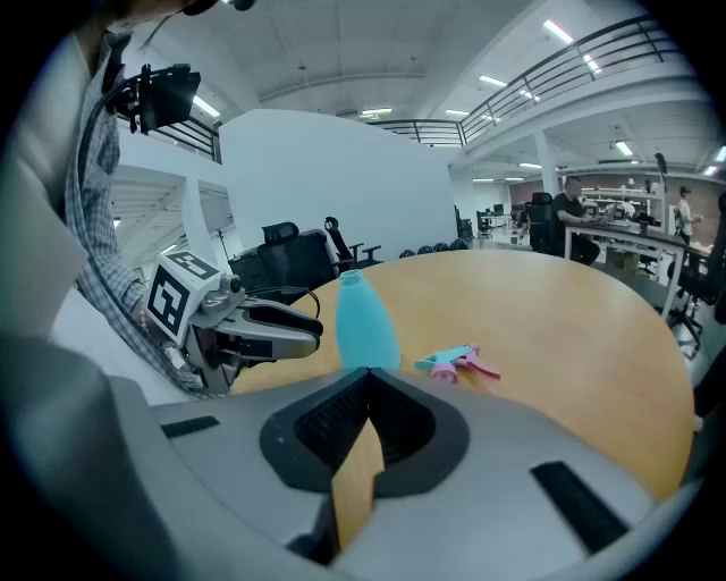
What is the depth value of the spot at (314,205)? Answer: 2.12 m
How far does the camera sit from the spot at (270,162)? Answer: 1.84 m
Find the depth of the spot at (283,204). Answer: 2.02 m
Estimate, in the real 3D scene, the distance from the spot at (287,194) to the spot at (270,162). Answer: 0.54 m
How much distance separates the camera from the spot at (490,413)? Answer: 0.05 m
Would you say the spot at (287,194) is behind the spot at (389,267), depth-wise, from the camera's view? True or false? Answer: True
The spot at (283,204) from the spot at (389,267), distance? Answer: 2.09 m
